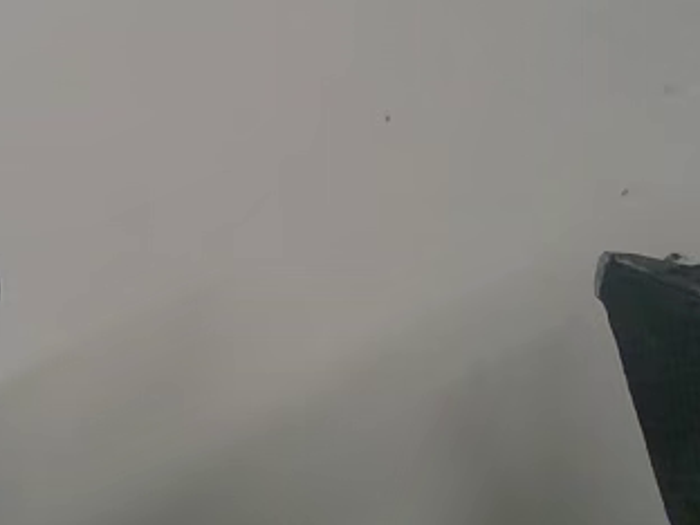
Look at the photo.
The camera sees the spot at pixel (692, 281) at a depth of 9.0 centimetres.
In camera coordinates, the spot at pixel (198, 326) has a depth of 13.5 centimetres.
The direct distance between the spot at pixel (636, 283) and the spot at pixel (198, 326) works out to 6.5 centimetres.
Between the spot at pixel (636, 283) and the spot at pixel (158, 360), the one lying at greater depth is the spot at pixel (158, 360).
The segment joining the spot at pixel (389, 389) and the spot at pixel (680, 286) has a length of 5.2 centimetres.
